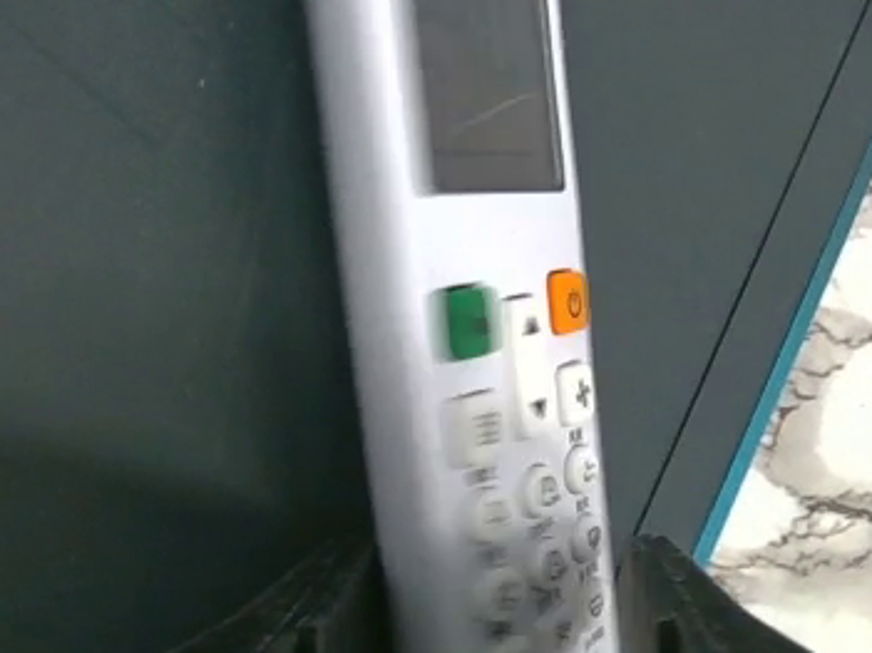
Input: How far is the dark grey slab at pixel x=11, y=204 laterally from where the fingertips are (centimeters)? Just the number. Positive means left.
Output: 6.2
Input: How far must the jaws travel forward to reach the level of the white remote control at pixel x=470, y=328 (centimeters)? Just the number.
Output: 1.6
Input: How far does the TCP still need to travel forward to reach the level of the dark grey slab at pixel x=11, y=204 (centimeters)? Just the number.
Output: 2.2
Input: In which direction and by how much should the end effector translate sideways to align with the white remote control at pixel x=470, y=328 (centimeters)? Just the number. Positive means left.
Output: 0.3
